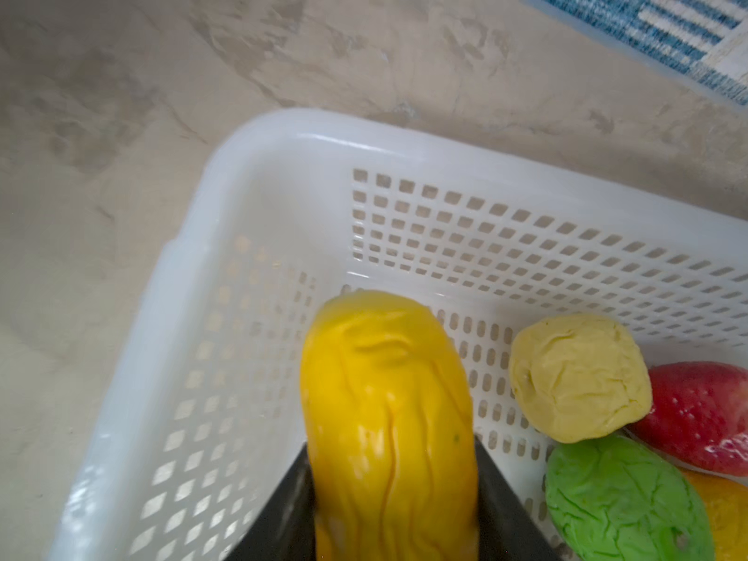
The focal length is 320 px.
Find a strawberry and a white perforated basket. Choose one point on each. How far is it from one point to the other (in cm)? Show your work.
Strawberry: pixel (715, 419), depth ≈ 17.0 cm
White perforated basket: pixel (334, 203), depth ≈ 15.8 cm
Gap across the image ≈ 22.9 cm
Depth gap = 17.0 - 15.8 = 1.2 cm
Distance = √(gap across the image² + depth gap²) = √(22.9² + 1.2²) = 22.9 cm
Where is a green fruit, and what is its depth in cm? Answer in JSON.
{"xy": [624, 505], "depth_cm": 14.6}
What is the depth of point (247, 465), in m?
0.17
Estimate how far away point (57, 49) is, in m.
0.24
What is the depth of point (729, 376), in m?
0.17
